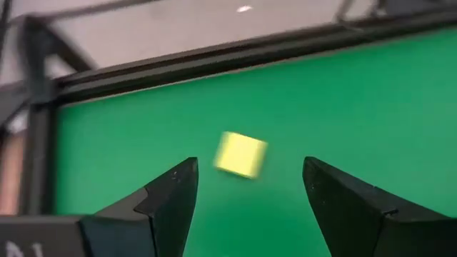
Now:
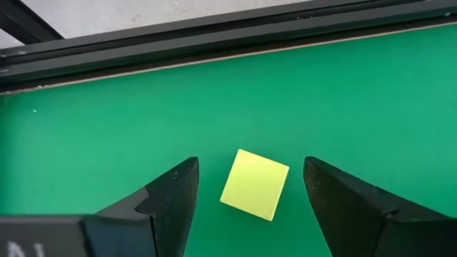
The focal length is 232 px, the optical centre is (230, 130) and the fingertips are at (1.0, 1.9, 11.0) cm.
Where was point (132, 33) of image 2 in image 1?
[151, 61]
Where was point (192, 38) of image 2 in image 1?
[195, 62]
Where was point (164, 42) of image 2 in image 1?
[174, 65]
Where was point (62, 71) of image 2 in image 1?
[98, 89]
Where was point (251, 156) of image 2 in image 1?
[239, 137]
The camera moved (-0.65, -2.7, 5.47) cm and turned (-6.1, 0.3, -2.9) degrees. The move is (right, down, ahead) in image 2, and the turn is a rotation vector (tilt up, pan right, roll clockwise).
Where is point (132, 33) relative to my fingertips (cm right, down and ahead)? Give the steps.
Same point in image 1: (151, 61)
Lens distortion: small
With the camera's turn undone = (151, 61) rotated by (6.1, -0.3, 2.9) degrees = (151, 29)
Shift in x = 151 − 132 = 19 px
Pixels from centre = 151 − 230 = -79 px
Depth = (focal length × move right − pixels from centre × move ahead) / shift = (232 × (-0.65) − (-79) × 5.47) / 19 = (-150.8 − (-432.13)) / 19 = 281.33 / 19 = 14.8 cm
Right of the camera = (x − centre x) × depth / focal length = (132 − 230) × 14.8 / 232 = -6.3 cm
Down from the camera = (y − centre y) × depth / focal length = (33 − 130) × 14.8 / 232 = -6.2 cm
Offset = (right, down, depth) − fingertips = (-6.3, -6.2, 14.8) − (1.0, 1.9, 11.0) = (-7.3, -8.1, 3.8) cm
If I closed now, would that point be between the fingertips? no
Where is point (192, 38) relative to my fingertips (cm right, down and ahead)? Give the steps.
Same point in image 1: (195, 62)
Lens distortion: small
With the camera's turn undone = (195, 62) rotated by (6.1, -0.3, 2.9) degrees = (197, 32)
Shift in y = 32 − 38 = -6 px, too small to triangulate
Estimated depth ≈ 14.7 cm
Right of the camera = (x − centre x) × depth / focal length = (192 − 230) × 14.7 / 232 = -2.4 cm
Down from the camera = (y − centre y) × depth / focal length = (38 − 130) × 14.7 / 232 = -5.8 cm
Offset = (right, down, depth) − fingertips = (-2.4, -5.8, 14.7) − (1.0, 1.9, 11.0) = (-3.4, -7.7, 3.7) cm
If I closed now, would that point be between the fingertips? no
